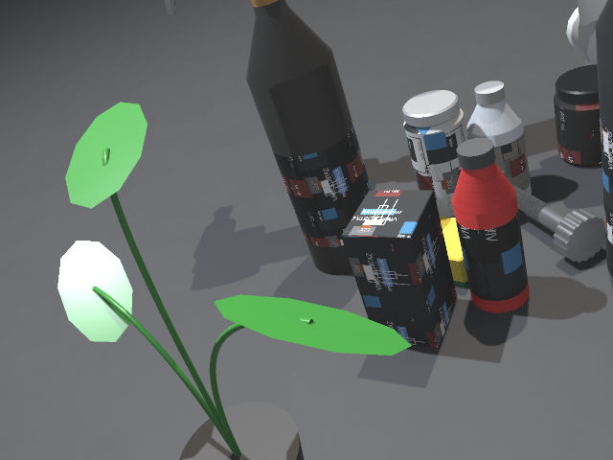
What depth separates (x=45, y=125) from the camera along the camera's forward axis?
1.518m

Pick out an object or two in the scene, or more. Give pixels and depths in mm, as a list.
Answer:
- bottle (489, 230): 536 mm
- box (402, 264): 527 mm
- jar (578, 116): 696 mm
- bolt (570, 229): 590 mm

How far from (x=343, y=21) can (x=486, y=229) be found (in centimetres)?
106.8

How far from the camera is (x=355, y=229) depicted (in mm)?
537

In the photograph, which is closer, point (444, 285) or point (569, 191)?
point (444, 285)

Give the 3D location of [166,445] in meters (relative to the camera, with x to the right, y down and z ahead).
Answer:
(-0.128, 0.197, 0.578)

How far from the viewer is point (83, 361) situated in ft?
2.348

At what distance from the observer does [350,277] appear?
697 mm

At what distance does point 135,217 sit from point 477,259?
588 millimetres

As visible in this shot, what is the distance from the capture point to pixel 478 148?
519 mm

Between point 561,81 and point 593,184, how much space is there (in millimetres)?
121

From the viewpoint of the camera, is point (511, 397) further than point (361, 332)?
Yes

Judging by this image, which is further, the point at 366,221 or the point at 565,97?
the point at 565,97

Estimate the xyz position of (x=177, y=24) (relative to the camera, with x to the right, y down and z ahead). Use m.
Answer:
(-0.404, -0.644, 1.982)

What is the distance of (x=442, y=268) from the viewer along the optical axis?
579 mm

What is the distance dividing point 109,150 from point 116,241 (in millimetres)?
588

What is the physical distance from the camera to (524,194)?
2.198 ft

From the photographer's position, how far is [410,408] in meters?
0.530
